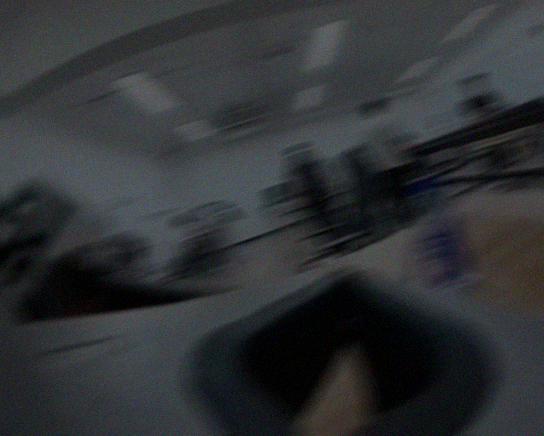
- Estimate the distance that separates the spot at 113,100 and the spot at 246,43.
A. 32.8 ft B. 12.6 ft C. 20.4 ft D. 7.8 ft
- D
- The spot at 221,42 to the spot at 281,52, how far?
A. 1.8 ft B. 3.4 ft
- B
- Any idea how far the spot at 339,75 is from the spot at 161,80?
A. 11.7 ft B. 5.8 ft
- A
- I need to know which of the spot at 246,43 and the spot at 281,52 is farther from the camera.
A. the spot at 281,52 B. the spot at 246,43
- B
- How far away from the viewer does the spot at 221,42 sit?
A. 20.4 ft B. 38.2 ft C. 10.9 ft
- C
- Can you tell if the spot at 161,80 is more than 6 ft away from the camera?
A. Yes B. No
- A
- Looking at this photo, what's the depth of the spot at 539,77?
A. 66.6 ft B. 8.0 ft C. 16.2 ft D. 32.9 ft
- B
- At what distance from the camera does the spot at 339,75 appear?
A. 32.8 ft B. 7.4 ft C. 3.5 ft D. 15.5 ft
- D
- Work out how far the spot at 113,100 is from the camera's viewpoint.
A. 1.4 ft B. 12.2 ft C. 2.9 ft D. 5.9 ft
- B
